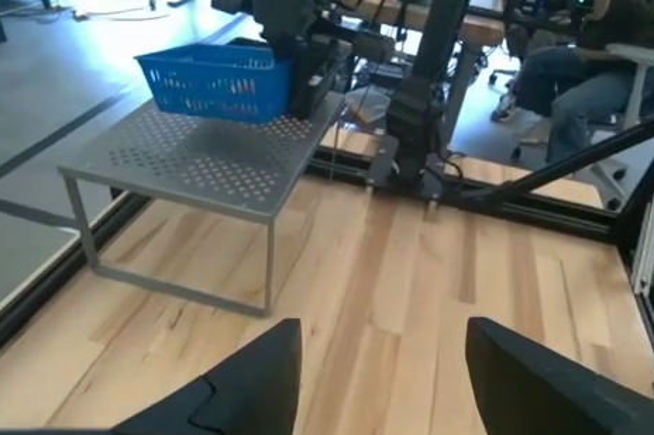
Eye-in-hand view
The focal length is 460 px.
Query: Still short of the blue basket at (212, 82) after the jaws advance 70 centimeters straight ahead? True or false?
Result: False.
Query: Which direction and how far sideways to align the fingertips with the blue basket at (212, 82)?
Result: Left 14.5 centimeters.
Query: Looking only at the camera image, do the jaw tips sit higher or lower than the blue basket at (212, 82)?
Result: Lower.
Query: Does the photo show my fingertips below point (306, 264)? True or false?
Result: True.
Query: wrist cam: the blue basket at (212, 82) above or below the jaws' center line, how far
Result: Up 6.5 centimeters.
